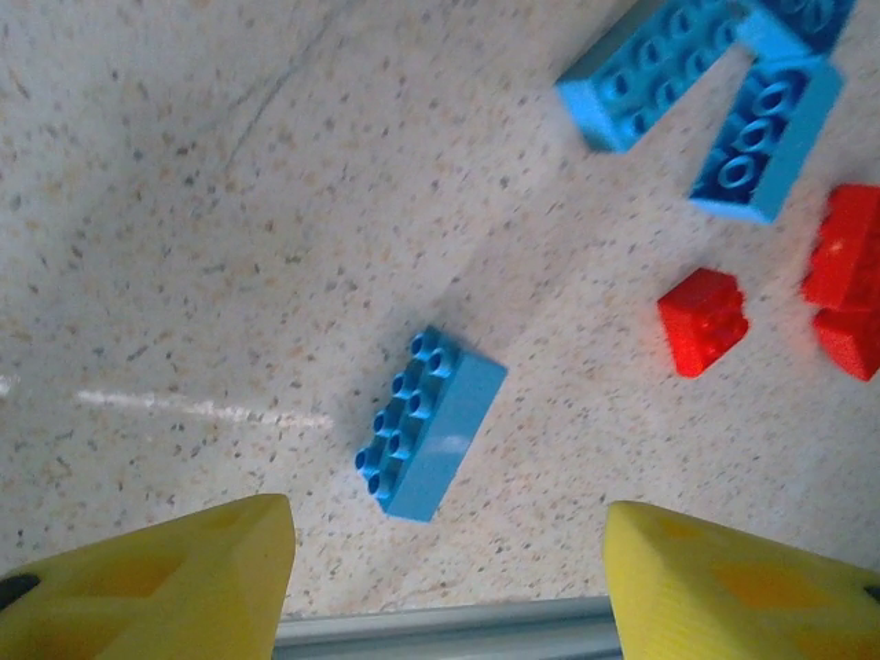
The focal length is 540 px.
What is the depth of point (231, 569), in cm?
6.9
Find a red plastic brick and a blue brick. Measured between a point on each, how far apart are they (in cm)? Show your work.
Red plastic brick: at (701, 312), depth: about 23.8 cm
Blue brick: at (444, 392), depth: about 17.9 cm
Gap across the image: about 11.9 cm
Depth gap = 23.8 - 17.9 = 5.9 cm
Straight-line distance = sqrt(gap across the image^2 + depth gap^2) = sqrt(11.9^2 + 5.9^2) = 13.3 cm
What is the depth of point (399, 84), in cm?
17.1
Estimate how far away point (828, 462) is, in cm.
37.5
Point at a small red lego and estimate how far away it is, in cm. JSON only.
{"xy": [847, 333], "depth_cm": 29.4}
